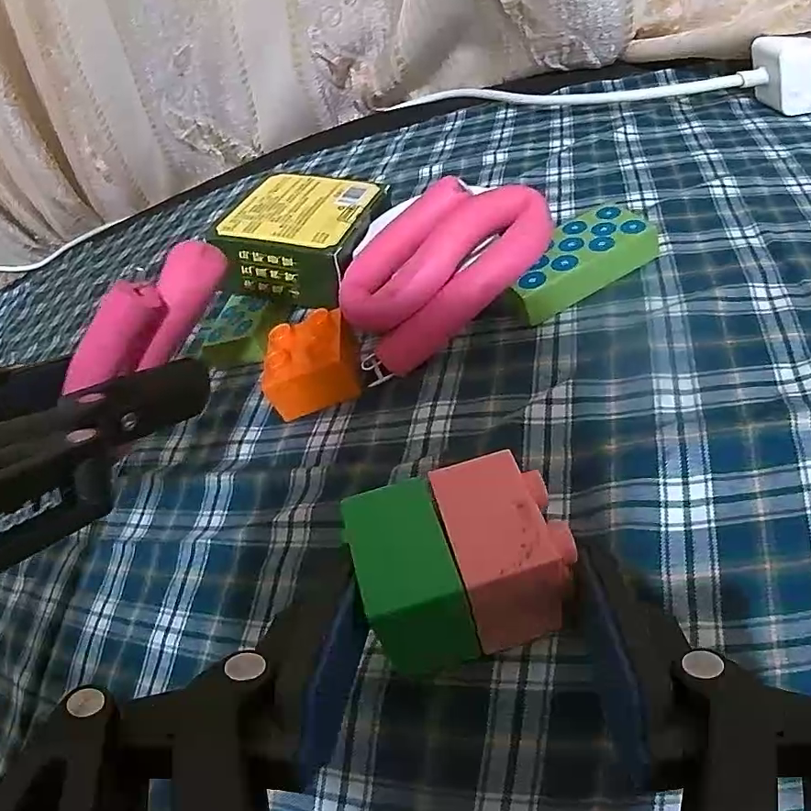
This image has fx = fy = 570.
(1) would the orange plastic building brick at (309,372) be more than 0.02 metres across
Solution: yes
